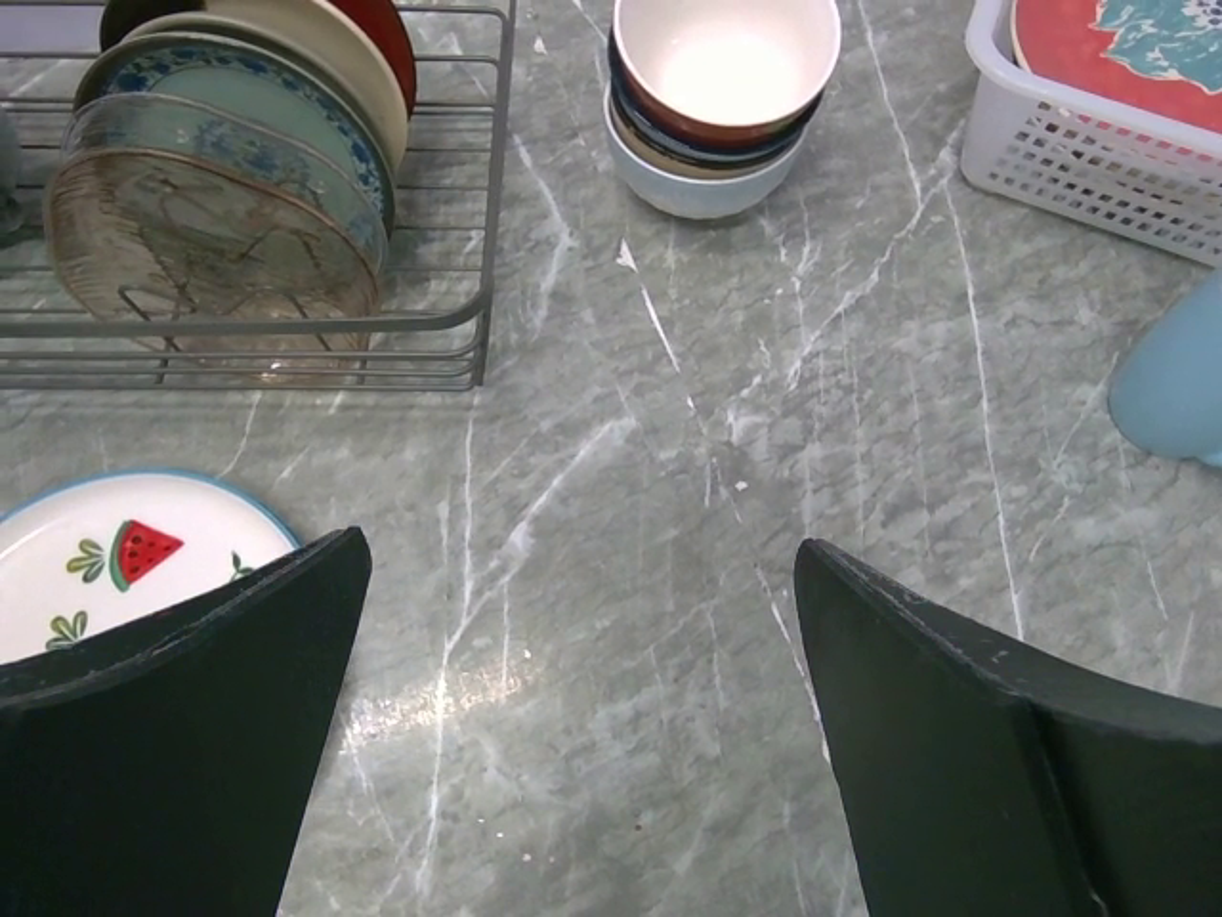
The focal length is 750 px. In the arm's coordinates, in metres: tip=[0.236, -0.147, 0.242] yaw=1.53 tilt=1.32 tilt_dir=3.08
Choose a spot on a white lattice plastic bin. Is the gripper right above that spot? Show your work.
White lattice plastic bin: pixel (1135, 172)
Where the gripper would land: (574, 702)
Error right in the picture ≈ 0.300 m
Error up in the picture ≈ 0.273 m
Picture right, in the arm's axes = (cos(yaw), sin(yaw)) = (cos(1.53), sin(1.53)) = (0.041, 0.999)
Picture up, in the arm's axes = (-sin(yaw), cos(yaw)) = (-0.999, 0.041)
Move = error right × picture right + error up × picture up = 0.300 × (0.041, 0.999) + 0.273 × (-0.999, 0.041) = (-0.260, 0.311) m
Goal = tip + move = (0.236, -0.147) + (-0.260, 0.311) = (-0.024, 0.164) m
Length of the move = √((-0.260)² + 0.311²) = 0.405 m
Lined up (within 0.02 m)? 0.405 ≥ 0.02, so no
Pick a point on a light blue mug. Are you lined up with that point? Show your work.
Light blue mug: pixel (1165, 402)
Where the gripper would land: (574, 702)
Error right in the picture ≈ 0.298 m
Error up in the picture ≈ 0.144 m
Picture right, in the arm's axes = (cos(yaw), sin(yaw)) = (cos(1.53), sin(1.53)) = (0.041, 0.999)
Picture up, in the arm's axes = (-sin(yaw), cos(yaw)) = (-0.999, 0.041)
Move = error right × picture right + error up × picture up = 0.298 × (0.041, 0.999) + 0.144 × (-0.999, 0.041) = (-0.132, 0.304) m
Goal = tip + move = (0.236, -0.147) + (-0.132, 0.304) = (0.104, 0.157) m
Length of the move = √((-0.132)² + 0.304²) = 0.331 m
Lined up (within 0.02 m)? 0.331 ≥ 0.02, so no
